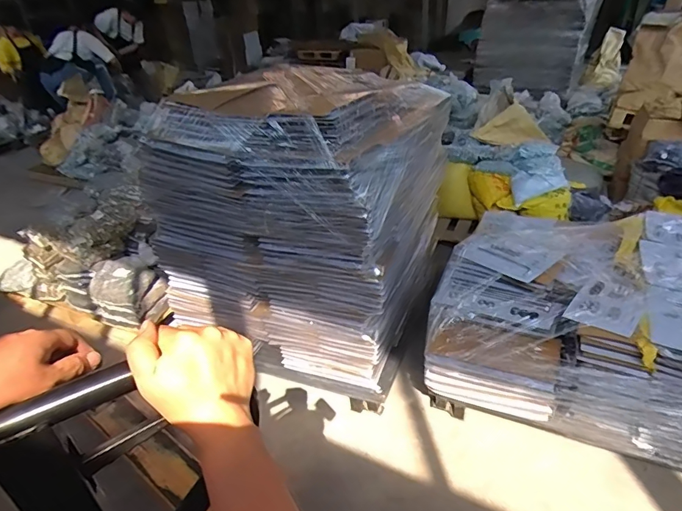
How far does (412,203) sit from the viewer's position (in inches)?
68.16

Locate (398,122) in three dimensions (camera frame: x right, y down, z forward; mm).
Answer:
(190, -438, 1475)

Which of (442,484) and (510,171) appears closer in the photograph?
(442,484)

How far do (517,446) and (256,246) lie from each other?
121.4 cm

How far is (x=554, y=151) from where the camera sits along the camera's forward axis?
259.3 centimetres

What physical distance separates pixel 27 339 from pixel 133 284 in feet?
6.128

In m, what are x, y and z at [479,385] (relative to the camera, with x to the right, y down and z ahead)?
(0.495, 0.464, 1.601)

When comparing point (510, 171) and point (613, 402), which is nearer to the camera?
point (613, 402)

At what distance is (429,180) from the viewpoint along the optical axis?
6.183 feet

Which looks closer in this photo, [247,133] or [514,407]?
[247,133]

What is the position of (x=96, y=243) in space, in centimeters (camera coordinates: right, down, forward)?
(-124.7, -6.1, 228.1)

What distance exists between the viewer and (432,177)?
1922mm

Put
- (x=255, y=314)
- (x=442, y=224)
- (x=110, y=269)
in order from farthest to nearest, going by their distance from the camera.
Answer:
(x=442, y=224) → (x=110, y=269) → (x=255, y=314)

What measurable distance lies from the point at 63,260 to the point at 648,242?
2.617 m

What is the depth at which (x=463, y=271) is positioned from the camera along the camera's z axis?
1805 millimetres

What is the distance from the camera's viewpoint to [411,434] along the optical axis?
1.741 m

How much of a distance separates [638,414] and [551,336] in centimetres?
33.8

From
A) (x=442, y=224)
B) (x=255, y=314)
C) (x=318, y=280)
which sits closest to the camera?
(x=318, y=280)

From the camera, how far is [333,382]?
182.2 cm

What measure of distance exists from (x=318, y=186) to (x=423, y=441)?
1061 millimetres

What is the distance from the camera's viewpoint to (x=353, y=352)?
1.712 meters

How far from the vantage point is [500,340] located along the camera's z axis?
156.8 cm

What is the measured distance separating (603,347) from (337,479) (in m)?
1.025
